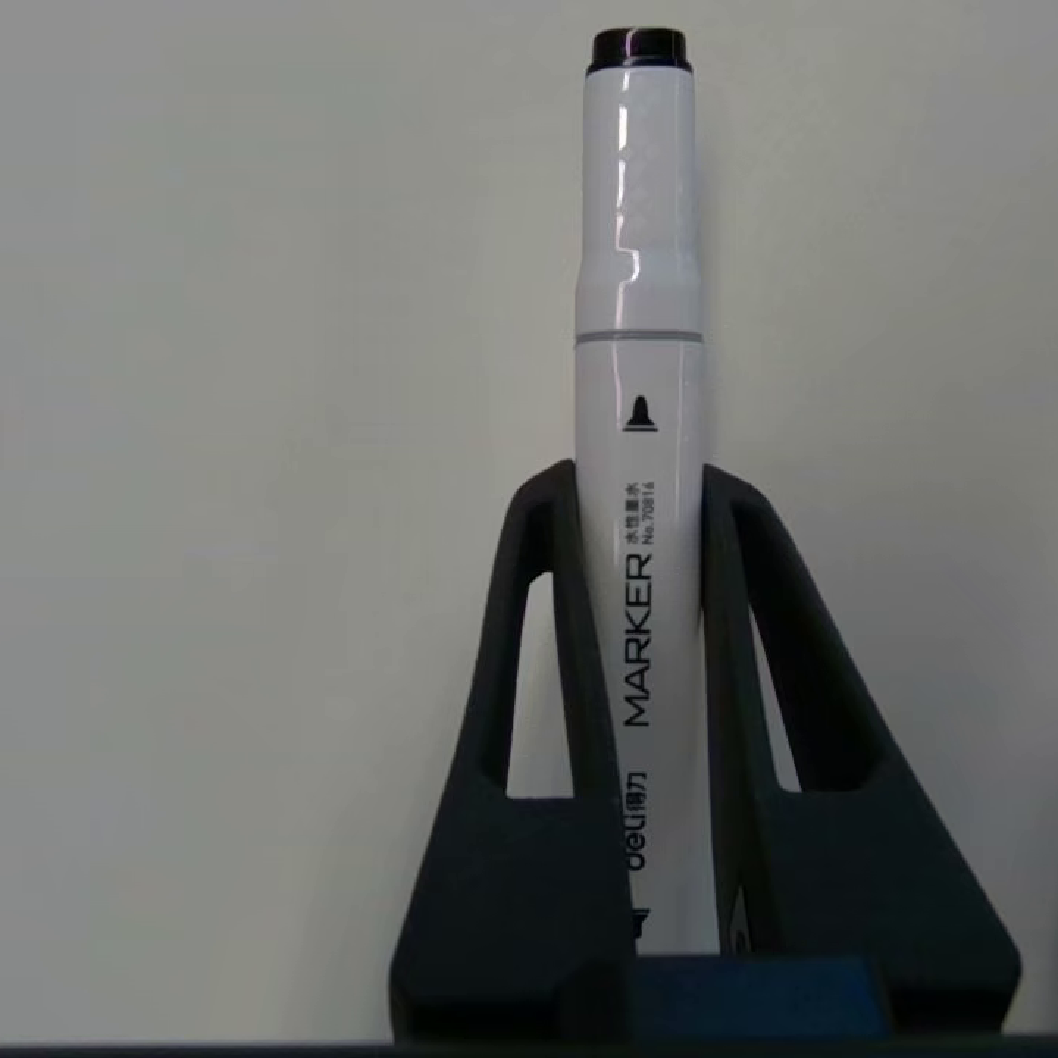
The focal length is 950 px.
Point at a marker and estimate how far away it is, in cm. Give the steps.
Location: (641, 281)
Edge pixels: (580, 491), (700, 489)
Size in pixels = √((700 - 580)² + (491 - 489)²) = 120 px
True size ≈ 1.5 cm
Distance from the camera = focal length · true size / size in pixels = 950 · 1.5 / 120 = 11.9 cm
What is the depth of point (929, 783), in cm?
14.2
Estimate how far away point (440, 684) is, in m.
0.157
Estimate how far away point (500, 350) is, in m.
0.155
